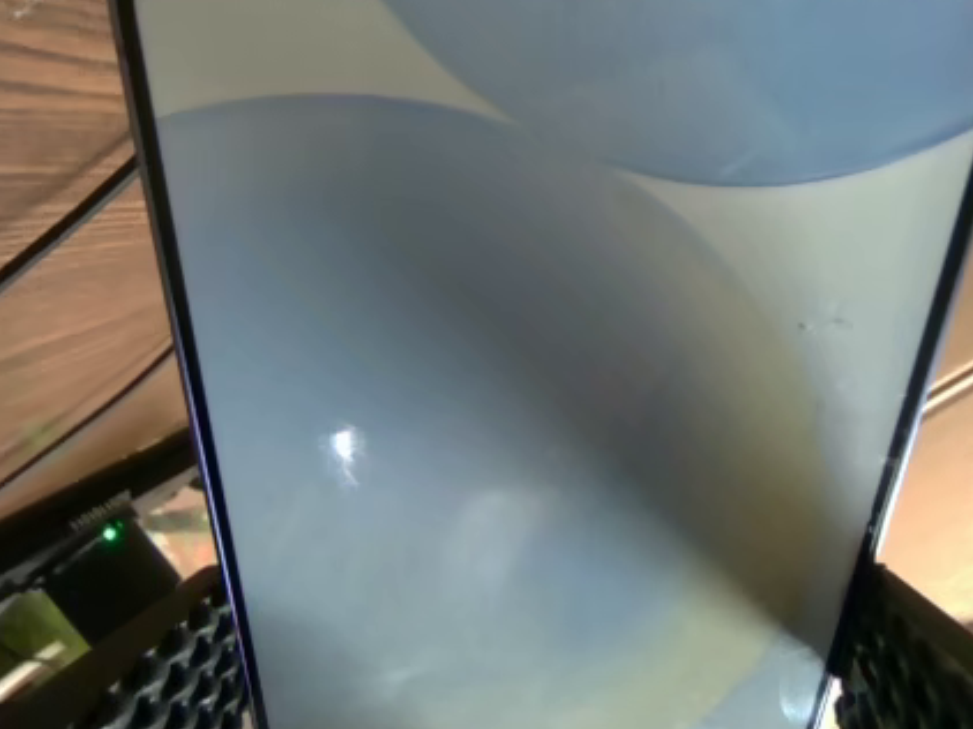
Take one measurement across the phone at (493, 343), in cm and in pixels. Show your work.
Real span ≈ 7.5 cm
Opposite edges: (178, 343), (934, 343)
Apparent span = 934 − 178 = 756 px
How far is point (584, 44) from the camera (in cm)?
6.3
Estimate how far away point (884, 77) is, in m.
0.063
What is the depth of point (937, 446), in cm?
82.9
